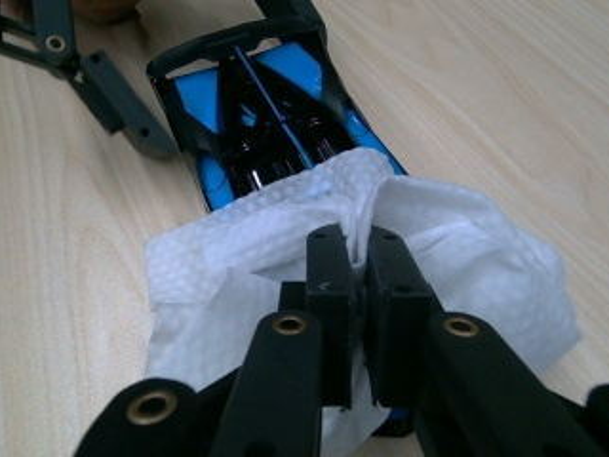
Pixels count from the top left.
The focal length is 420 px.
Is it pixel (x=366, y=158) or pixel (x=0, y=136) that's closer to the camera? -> Pixel (x=366, y=158)
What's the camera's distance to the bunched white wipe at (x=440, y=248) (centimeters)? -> ~9.8 cm
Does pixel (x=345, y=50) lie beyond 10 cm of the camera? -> Yes
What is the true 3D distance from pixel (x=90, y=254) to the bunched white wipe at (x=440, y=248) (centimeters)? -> ~11.9 cm
